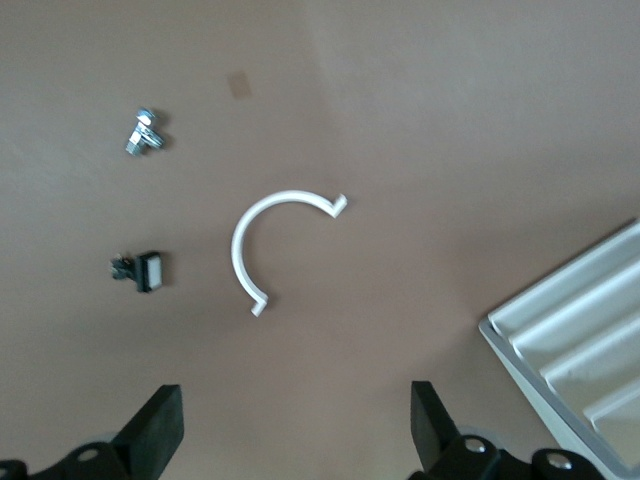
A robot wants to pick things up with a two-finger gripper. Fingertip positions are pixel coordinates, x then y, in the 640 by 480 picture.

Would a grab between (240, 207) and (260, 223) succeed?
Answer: Yes

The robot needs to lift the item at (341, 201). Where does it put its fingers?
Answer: [[238, 210], [258, 225]]

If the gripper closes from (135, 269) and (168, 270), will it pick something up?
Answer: Yes

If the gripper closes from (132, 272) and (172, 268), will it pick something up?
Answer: Yes

